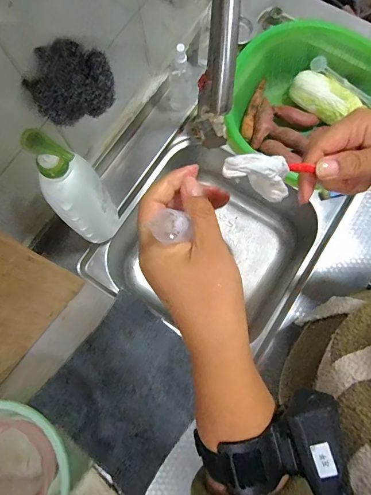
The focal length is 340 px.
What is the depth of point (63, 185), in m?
0.460
